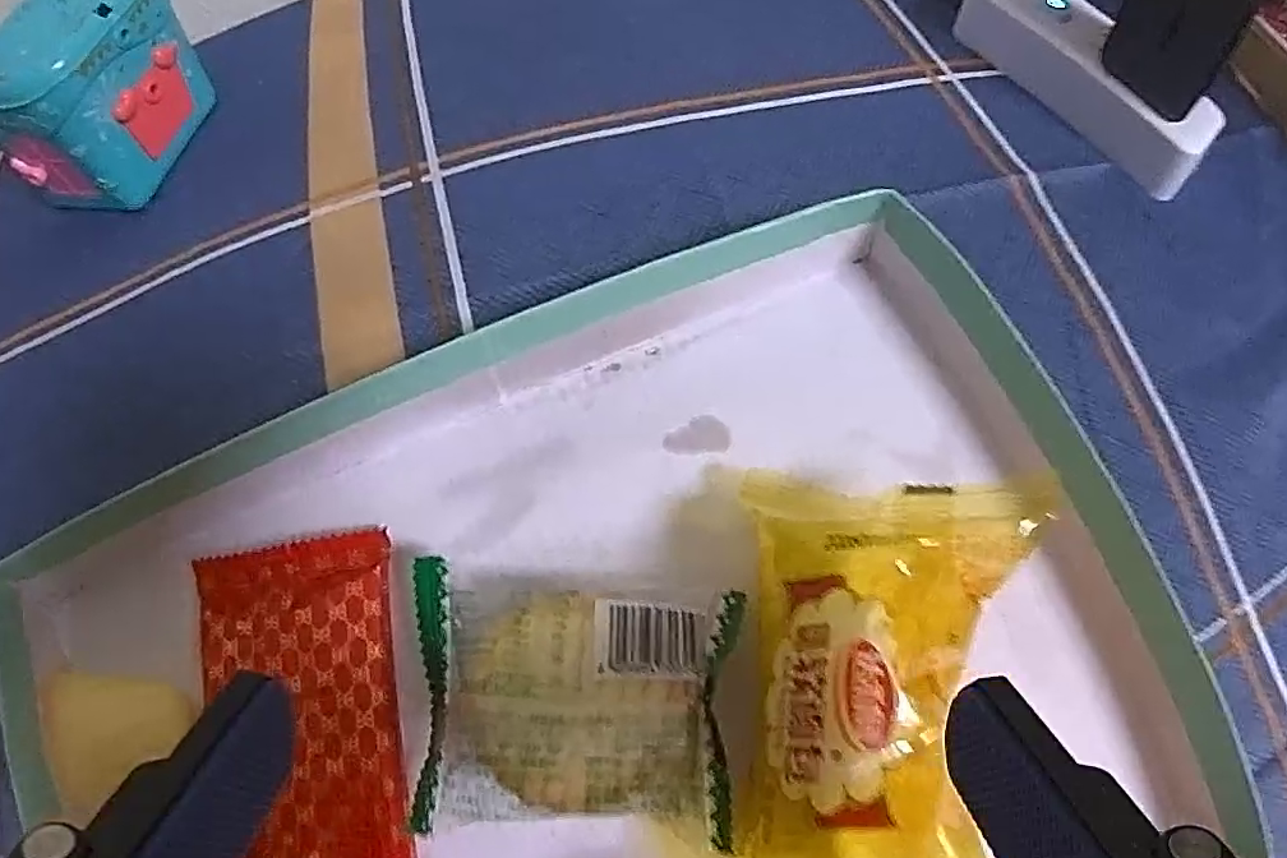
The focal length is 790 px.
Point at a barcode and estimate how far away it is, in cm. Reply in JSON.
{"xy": [646, 640], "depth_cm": 16.9}
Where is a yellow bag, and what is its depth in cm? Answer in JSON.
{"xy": [852, 819], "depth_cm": 12.8}
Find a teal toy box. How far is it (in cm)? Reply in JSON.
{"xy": [92, 87], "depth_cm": 21.7}
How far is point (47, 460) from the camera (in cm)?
22.3
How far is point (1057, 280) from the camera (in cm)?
22.6
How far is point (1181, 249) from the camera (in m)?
0.230
